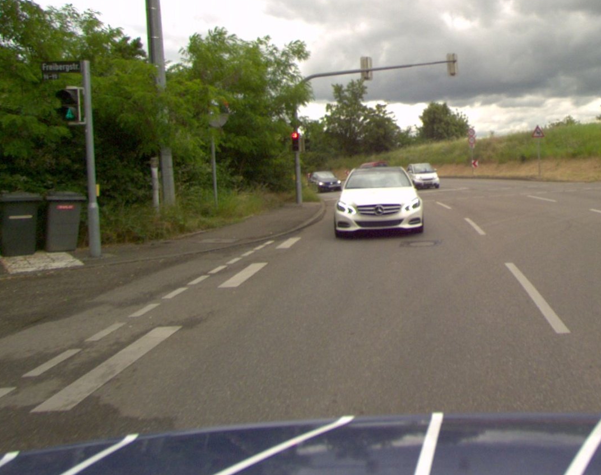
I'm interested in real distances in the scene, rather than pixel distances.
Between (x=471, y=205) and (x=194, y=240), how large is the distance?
28.3 ft

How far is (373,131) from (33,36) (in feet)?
171

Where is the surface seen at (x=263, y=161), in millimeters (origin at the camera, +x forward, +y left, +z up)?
(22630, 1317, 3277)

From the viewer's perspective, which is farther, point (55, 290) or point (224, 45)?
point (224, 45)

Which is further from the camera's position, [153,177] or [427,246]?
[153,177]

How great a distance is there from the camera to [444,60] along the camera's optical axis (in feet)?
68.3

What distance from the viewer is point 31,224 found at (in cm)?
1031

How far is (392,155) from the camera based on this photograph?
185ft

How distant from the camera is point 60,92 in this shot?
34.7 feet

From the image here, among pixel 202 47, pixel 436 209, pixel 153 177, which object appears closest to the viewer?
pixel 153 177

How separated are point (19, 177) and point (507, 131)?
133 feet

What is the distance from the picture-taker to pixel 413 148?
5576 centimetres

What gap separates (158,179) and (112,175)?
1096mm

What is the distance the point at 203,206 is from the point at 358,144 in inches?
2135

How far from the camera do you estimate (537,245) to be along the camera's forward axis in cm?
826

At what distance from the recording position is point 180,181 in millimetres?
15339

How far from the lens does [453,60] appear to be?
20.8m

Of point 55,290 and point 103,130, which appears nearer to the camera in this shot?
point 55,290

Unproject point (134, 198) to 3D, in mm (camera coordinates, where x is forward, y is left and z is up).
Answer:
(12507, 3361, 942)

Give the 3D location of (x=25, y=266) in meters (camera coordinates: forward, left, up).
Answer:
(10.07, 4.23, -0.37)

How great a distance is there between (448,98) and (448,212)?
52.8m

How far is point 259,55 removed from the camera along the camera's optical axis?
783 inches

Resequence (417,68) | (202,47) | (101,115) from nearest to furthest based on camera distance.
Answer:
(101,115) → (202,47) → (417,68)
